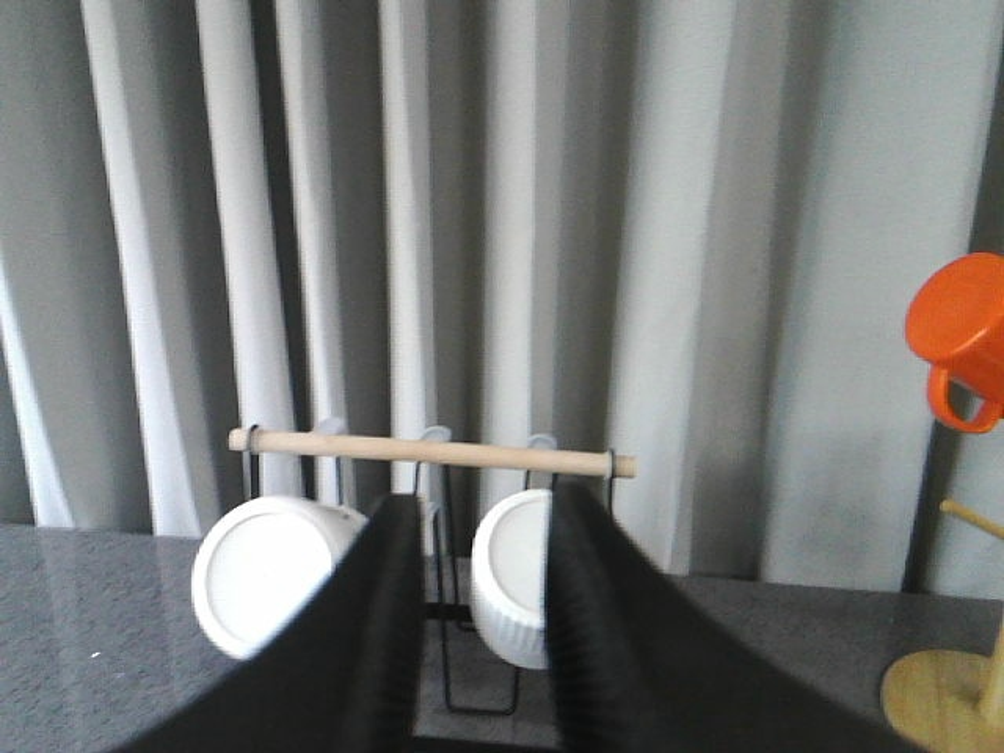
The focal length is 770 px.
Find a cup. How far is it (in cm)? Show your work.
Location: (957, 312)
Edge pixels: (954, 261), (954, 427)
Apparent size = 427 - 261 = 166 px
Real size ≈ 9.0 cm
Depth = focal length × real size / apparent size = 770 × 9.0 / 166 = 41.7 cm
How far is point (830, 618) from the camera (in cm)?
60.9
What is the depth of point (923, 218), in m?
0.534
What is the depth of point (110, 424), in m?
0.662
